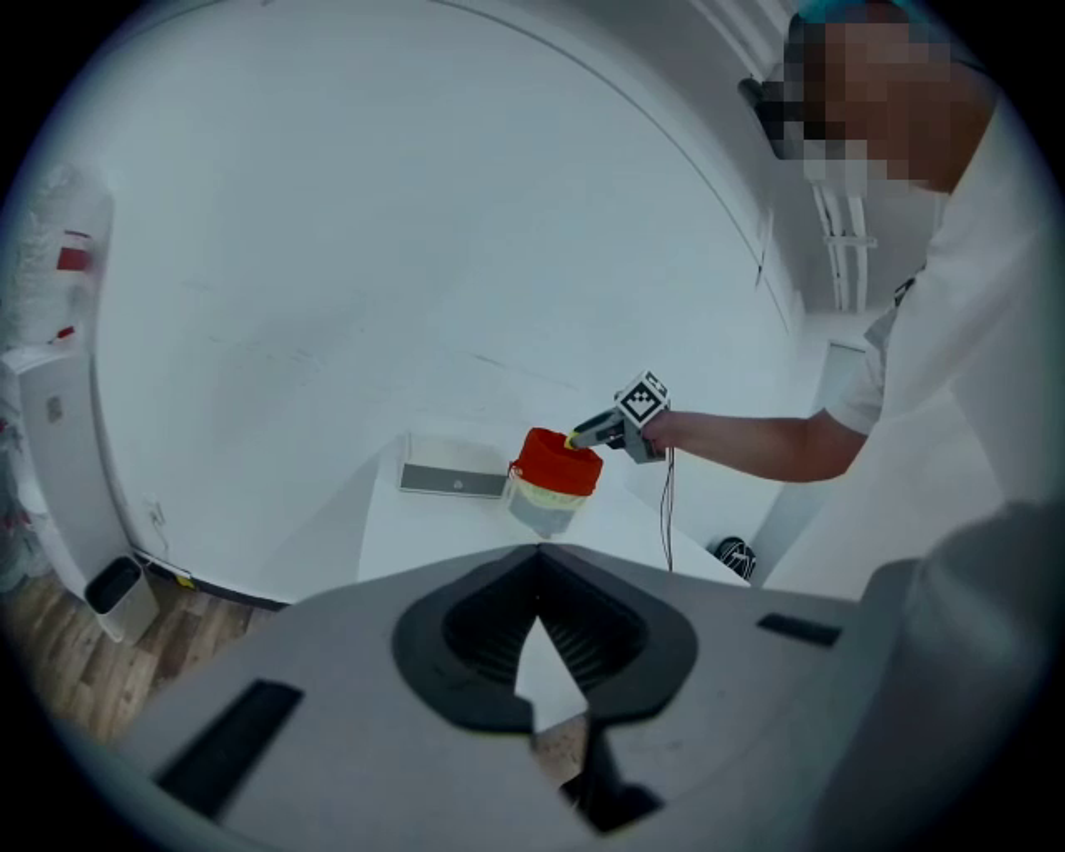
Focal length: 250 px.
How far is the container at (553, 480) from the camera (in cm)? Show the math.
Physical size ≈ 16.7 cm
Edges: (511, 463), (582, 503)
Apparent size = √((582 − 511)² + (503 − 463)²) = 81 px
Distance from the camera = focal length × physical size / apparent size = 250 × 16.7 / 81 = 51.5 cm
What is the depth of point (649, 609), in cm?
5.9
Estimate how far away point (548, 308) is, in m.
0.62
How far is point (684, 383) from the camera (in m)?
0.95
